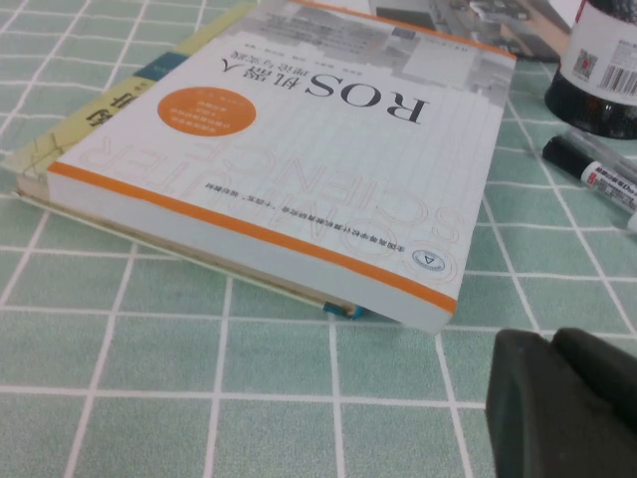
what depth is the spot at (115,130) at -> ~30.0 cm.
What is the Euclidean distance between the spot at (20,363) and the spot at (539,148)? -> ~33.2 cm.
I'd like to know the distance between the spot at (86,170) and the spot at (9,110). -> ~15.1 cm.
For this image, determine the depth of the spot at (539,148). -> ~40.7 cm.
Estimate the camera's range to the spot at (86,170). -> ~27.3 cm.
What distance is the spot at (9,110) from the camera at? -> ~38.3 cm.
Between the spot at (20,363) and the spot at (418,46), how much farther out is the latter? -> ~18.7 cm.
